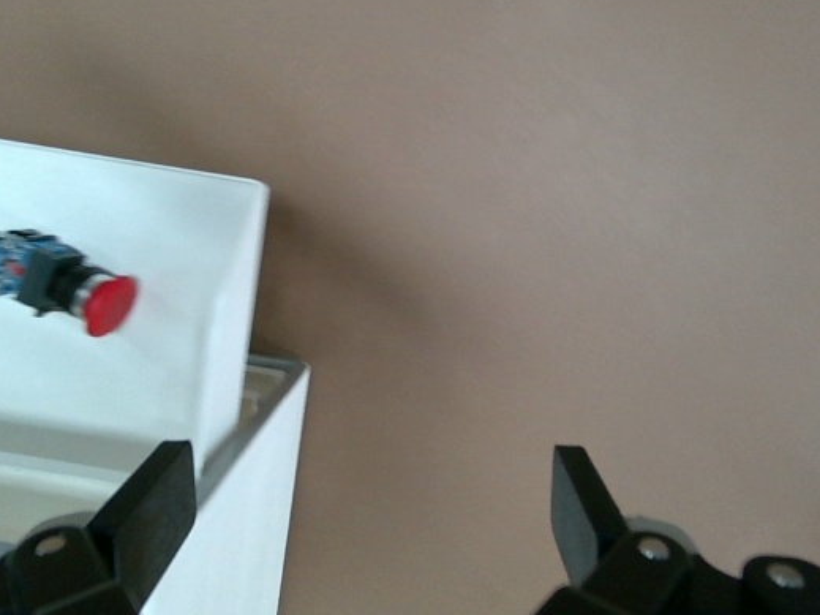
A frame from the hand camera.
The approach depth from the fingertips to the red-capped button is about 7 in.
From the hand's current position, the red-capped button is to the left.
